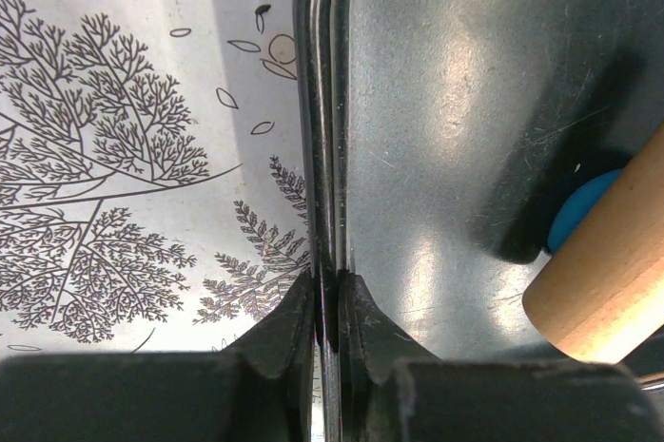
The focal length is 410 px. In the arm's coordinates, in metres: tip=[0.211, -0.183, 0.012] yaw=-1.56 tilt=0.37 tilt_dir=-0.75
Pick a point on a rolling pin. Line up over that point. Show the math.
Rolling pin: at (651, 247)
Going straight down, the gripper lands at: (329, 277)
Error right in the picture ≈ 0.086 m
Error up in the picture ≈ 0.029 m
Picture right, in the arm's axes = (cos(yaw), sin(yaw)) = (cos(-1.56), sin(-1.56)) = (0.011, -1.000)
Picture up, in the arm's axes = (-sin(yaw), cos(yaw)) = (1.000, 0.011)
Move = error right × picture right + error up × picture up = 0.086 × (0.011, -1.000) + 0.029 × (1.000, 0.011) = (0.030, -0.086) m
Target = tip + move = (0.211, -0.183) + (0.030, -0.086) = (0.241, -0.269) m
Distance to move = √(0.030² + (-0.086)²) = 0.091 m
Lined up before moving (within 0.02 m)? 0.091 ≥ 0.02, so no
